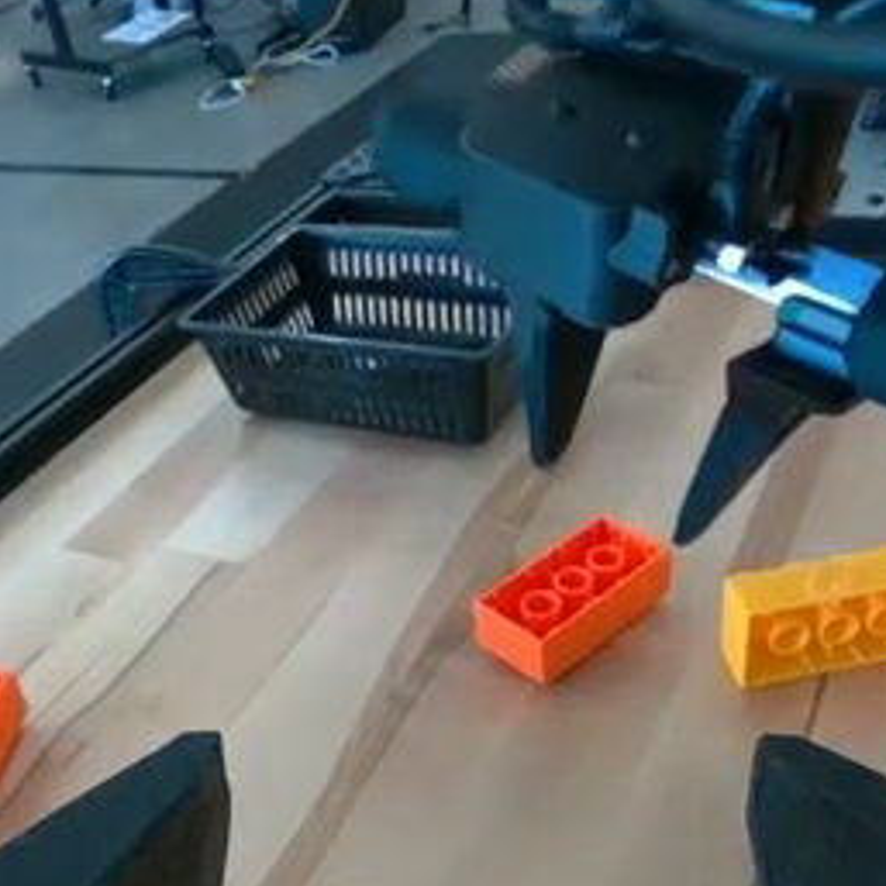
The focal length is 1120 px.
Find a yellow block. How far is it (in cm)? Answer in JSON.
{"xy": [836, 611], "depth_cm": 34.3}
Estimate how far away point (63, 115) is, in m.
4.008
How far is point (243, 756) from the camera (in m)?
0.365
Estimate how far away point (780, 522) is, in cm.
41.8
